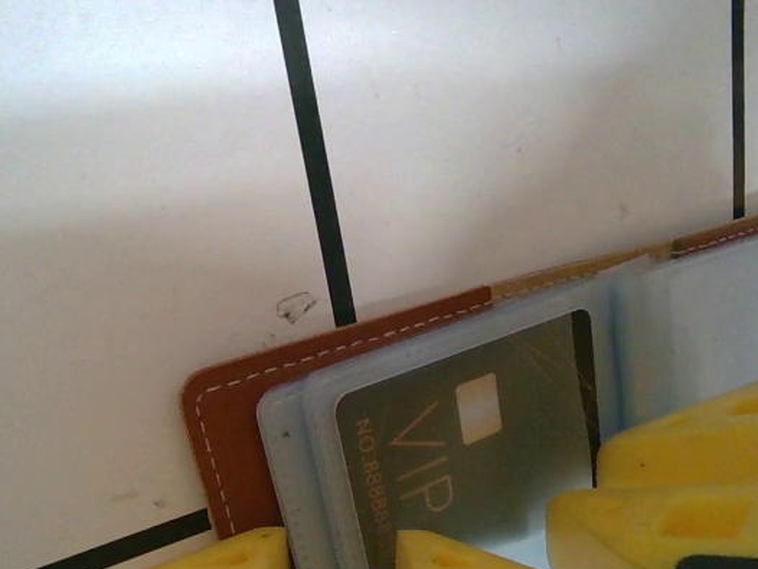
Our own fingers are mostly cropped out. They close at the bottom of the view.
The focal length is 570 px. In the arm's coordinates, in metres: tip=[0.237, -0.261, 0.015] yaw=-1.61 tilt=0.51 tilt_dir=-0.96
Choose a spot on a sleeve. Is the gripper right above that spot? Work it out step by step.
Sleeve: at (479, 418)
Where the gripper would land: (340, 556)
Gap right in the image ~ 0.025 m
Gap up in the image ~ 0.022 m
Image right, in the arm's axes = (cos(yaw), sin(yaw)) = (cos(-1.61), sin(-1.61)) = (-0.039, -0.999)
Image up, in the arm's axes = (-sin(yaw), cos(yaw)) = (0.999, -0.039)
Move = gap right * image right + gap up * image up = 0.025 * (-0.039, -0.999) + 0.022 * (0.999, -0.039) = (0.021, -0.026) m
Goal = tip + move = (0.237, -0.261) + (0.021, -0.026) = (0.258, -0.287) m
Length of the move = sqrt(0.021**2 + (-0.026)**2) = 0.033 m
Lined up (within 0.02 m)? 0.033 >= 0.02, so no
